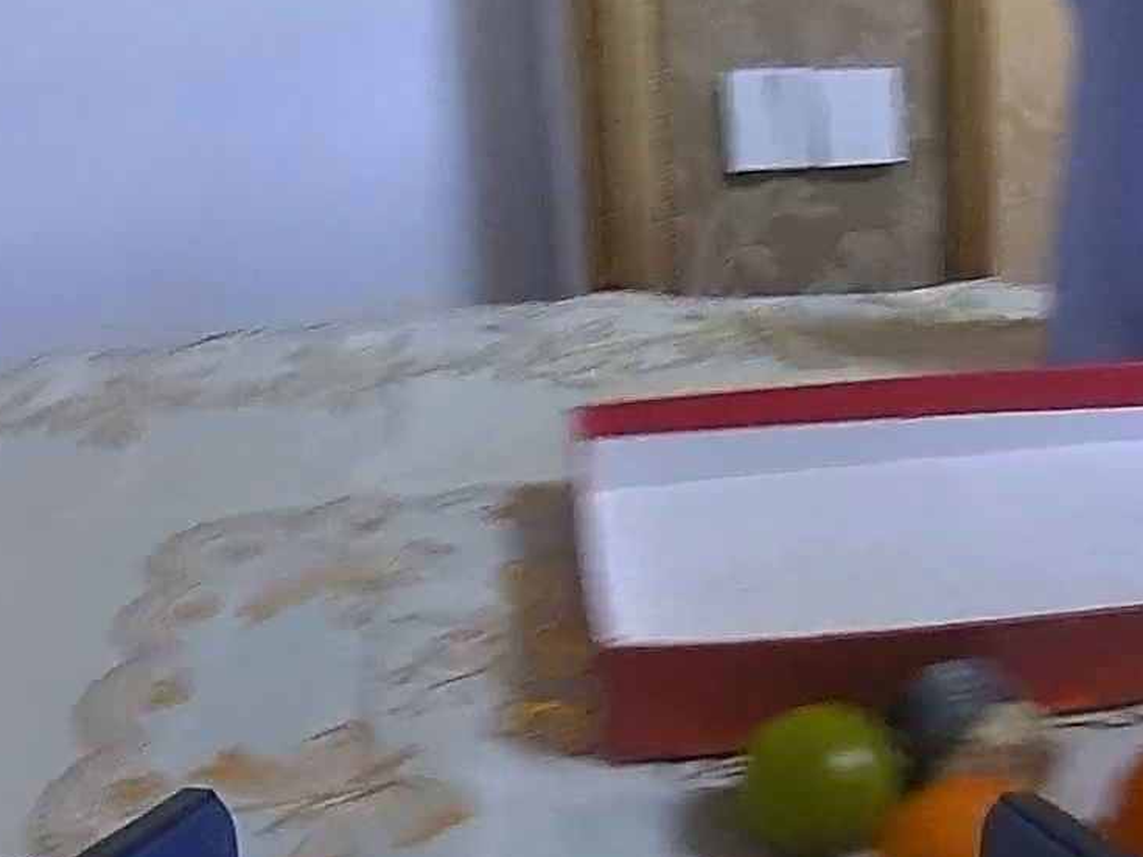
Operator: If the shallow red-walled box at [1118, 535] gets towed away from the middle of the image, which side goes first, left or right?
Robot: right
Operator: A card covers exactly one half of the image, left or right. Which half must it be if the lime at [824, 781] is hidden?
Robot: right
